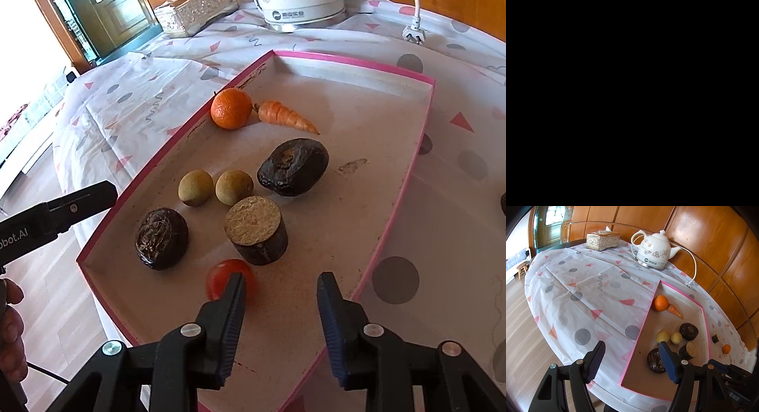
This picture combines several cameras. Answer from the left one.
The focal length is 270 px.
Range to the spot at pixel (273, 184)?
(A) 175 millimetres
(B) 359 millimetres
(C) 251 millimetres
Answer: A
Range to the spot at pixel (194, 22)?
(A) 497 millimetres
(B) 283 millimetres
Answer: A
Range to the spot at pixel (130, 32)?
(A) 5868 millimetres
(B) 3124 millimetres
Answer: B
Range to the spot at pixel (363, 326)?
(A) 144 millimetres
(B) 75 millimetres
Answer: B
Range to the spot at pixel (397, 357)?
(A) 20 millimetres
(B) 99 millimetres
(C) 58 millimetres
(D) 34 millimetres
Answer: C
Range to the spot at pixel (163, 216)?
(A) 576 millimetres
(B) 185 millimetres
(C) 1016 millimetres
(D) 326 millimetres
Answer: B
